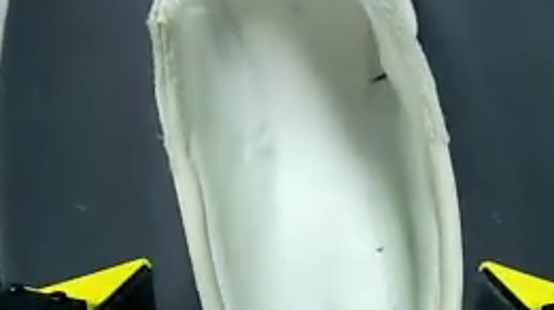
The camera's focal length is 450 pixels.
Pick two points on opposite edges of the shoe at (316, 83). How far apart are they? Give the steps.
Real span ≈ 7.0 cm
Endpoints: (160, 105), (427, 69)
Span in pixels = √((427 − 160)² + (105 − 69)²) = 269 px
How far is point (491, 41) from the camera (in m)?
0.22
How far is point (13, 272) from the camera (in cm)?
19.2
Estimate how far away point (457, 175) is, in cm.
19.9
